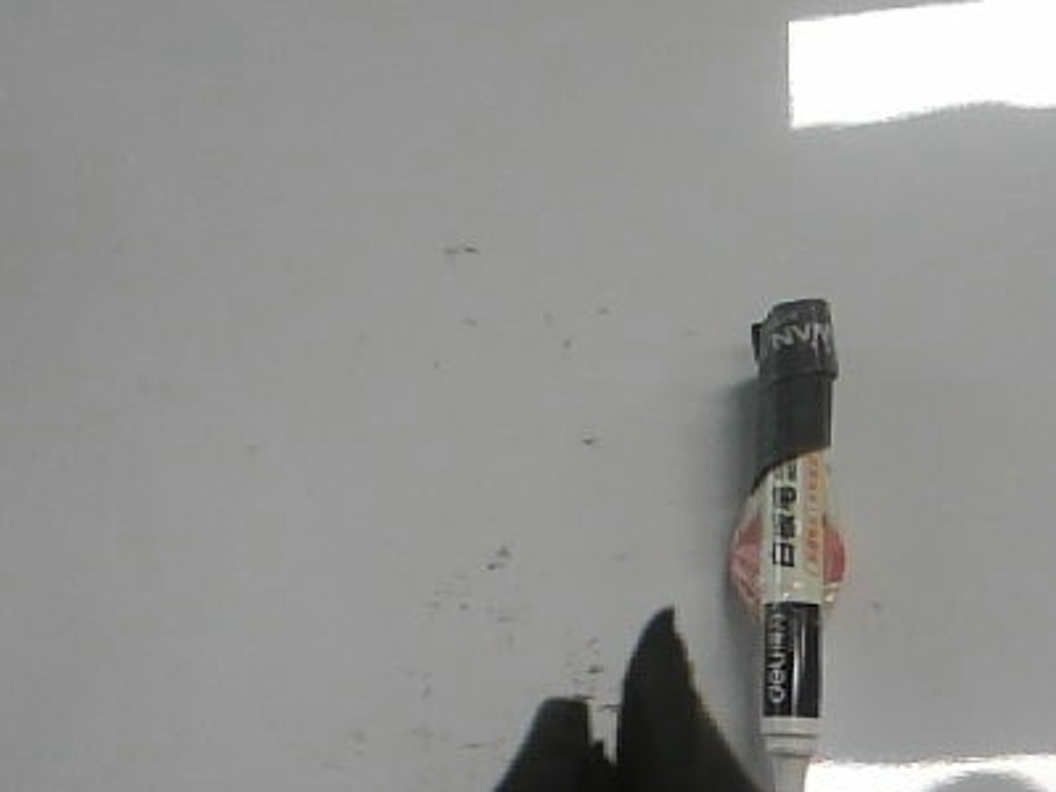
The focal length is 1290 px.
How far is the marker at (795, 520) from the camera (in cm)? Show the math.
Actual size ~ 12.1 cm
Edges: (787, 303), (806, 777)
Apparent size = sqrt((806 - 787)**2 + (777 - 303)**2) = 474 px
Depth = focal length * actual size / apparent size = 1290 * 12.1 / 474 = 32.9 cm
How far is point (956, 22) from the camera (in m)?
0.386
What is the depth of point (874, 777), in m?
0.334
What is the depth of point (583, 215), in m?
0.379
